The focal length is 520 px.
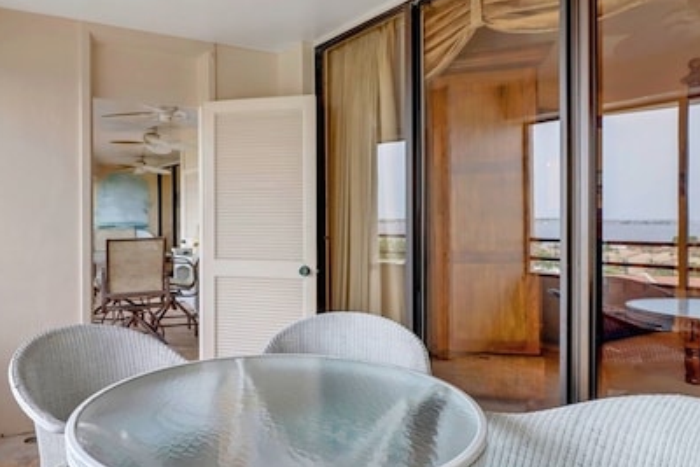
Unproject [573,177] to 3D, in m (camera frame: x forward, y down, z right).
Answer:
(2.24, -0.22, 0.87)

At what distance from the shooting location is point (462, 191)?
287 cm

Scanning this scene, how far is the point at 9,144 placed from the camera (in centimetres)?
273

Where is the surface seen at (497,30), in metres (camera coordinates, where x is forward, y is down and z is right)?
(2.67, -0.98, 0.69)

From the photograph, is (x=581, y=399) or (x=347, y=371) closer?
(x=347, y=371)

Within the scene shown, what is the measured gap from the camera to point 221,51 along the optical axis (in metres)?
3.52

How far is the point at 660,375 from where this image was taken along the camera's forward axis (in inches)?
100

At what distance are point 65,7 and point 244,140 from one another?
1295 millimetres

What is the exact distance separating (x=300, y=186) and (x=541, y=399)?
1.81 m

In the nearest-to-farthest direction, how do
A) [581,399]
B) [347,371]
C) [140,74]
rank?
[347,371]
[581,399]
[140,74]

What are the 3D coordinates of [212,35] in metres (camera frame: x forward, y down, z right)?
(3.35, -1.31, -0.92)

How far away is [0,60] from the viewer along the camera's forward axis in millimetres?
2706

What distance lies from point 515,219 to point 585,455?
1.39 m

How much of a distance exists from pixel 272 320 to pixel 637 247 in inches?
79.3

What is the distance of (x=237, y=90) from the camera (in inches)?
141

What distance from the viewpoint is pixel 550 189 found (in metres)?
2.45

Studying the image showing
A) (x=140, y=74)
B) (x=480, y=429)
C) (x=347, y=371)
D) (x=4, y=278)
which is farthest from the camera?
(x=140, y=74)

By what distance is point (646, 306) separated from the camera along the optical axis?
2.49 meters

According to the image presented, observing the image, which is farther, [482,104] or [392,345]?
[482,104]

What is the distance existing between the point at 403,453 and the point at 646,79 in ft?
6.84

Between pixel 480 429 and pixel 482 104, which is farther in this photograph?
pixel 482 104

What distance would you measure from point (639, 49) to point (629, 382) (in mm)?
1401

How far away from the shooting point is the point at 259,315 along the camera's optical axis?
3348 millimetres
